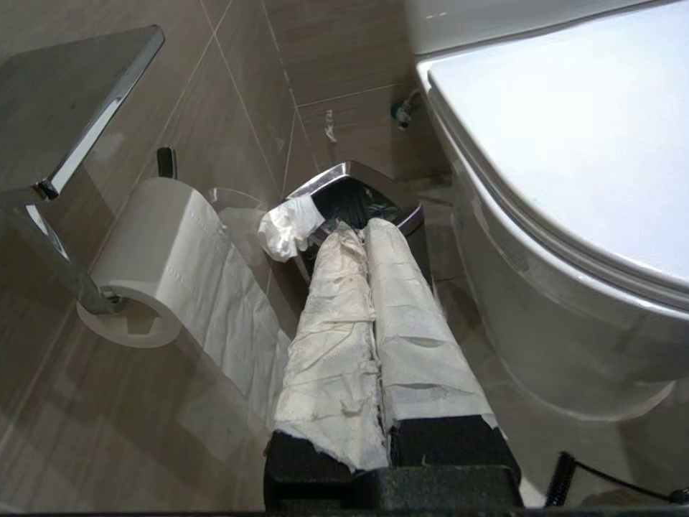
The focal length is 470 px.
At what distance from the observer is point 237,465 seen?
1.693 feet

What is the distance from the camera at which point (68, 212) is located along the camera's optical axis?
310 millimetres

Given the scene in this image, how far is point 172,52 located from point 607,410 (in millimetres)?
742

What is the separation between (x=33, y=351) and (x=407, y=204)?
22.00 inches

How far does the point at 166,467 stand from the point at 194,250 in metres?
0.215

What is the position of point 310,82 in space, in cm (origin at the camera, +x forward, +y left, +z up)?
(103.5, 8.0, 38.9)

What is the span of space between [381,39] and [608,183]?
26.42 inches

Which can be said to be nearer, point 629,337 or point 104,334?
point 104,334

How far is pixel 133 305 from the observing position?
0.267 meters

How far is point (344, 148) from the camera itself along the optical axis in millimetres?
1152

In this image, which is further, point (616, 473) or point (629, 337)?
point (616, 473)

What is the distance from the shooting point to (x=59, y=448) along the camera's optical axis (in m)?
0.278

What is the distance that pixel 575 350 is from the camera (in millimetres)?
566

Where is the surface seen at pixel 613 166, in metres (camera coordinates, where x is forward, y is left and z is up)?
(0.464, -0.257, 0.089)

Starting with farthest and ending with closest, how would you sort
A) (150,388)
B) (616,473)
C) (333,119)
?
(333,119)
(616,473)
(150,388)

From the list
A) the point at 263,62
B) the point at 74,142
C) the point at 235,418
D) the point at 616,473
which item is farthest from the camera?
the point at 263,62

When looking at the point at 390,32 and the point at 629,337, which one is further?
the point at 390,32

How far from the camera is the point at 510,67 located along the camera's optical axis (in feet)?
2.042

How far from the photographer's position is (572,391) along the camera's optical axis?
2.187ft

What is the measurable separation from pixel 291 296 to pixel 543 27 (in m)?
0.572

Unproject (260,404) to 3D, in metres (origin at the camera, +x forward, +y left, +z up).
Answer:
(0.368, 0.068, -0.117)

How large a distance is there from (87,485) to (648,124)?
1.951 feet

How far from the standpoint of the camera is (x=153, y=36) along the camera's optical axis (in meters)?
0.255
